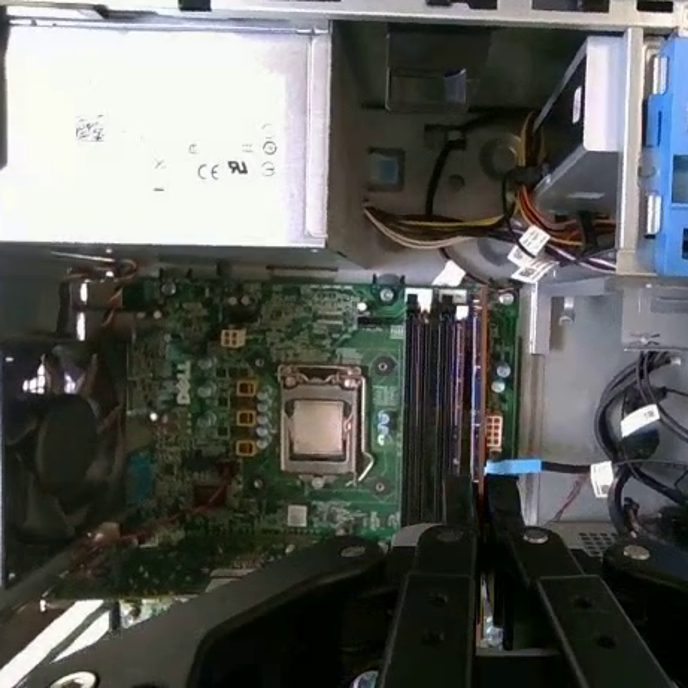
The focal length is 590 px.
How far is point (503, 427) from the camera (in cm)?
36.3
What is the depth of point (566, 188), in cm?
28.5
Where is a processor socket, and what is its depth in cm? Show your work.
Position in the image: (321, 396)
Edge pixels: (321, 366), (321, 473)
Span in pixels = 473 - 366 = 107 px
Real span ≈ 6.5 cm
Depth = focal length × real span / span in pixels = 590 × 6.5 / 107 = 35.8 cm
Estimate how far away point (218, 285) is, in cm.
35.7
